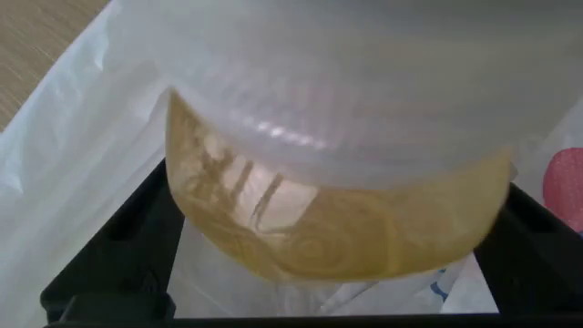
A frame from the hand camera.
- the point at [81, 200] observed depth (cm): 19.0
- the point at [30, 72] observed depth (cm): 22.7
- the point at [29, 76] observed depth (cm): 22.5
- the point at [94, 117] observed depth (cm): 21.1
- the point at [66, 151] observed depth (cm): 20.3
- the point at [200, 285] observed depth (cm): 16.6
